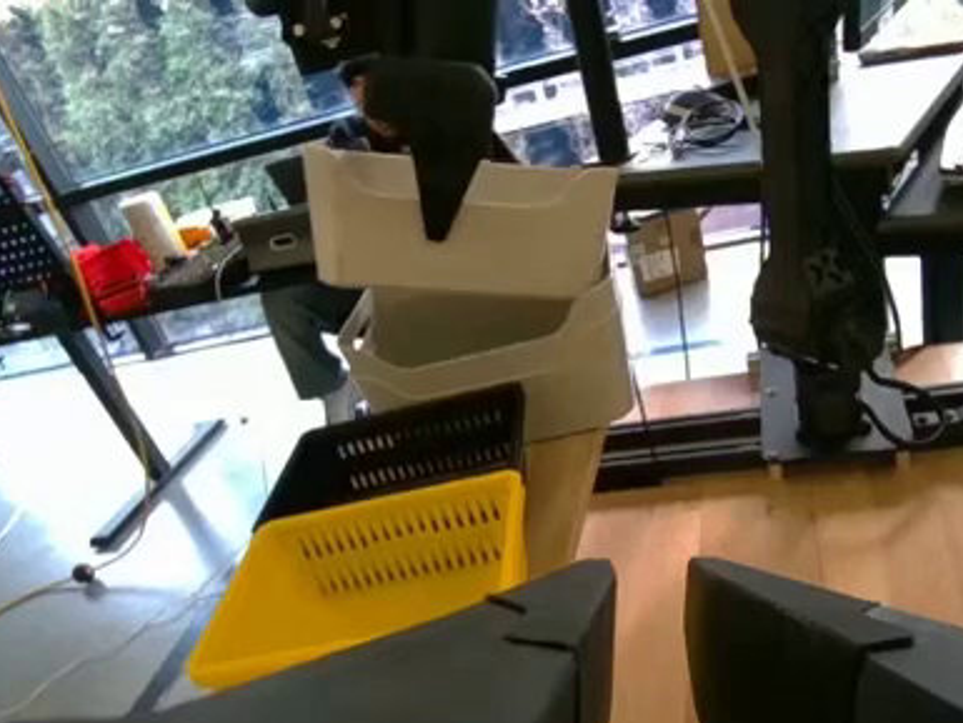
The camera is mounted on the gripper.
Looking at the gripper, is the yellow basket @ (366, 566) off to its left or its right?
left
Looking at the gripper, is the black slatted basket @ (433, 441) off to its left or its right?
left
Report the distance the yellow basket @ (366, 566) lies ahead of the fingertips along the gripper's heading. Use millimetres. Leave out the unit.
315
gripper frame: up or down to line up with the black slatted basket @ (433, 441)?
down
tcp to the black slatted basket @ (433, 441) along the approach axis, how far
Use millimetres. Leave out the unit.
386
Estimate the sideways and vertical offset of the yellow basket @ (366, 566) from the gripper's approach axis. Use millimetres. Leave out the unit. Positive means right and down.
[-132, 161]
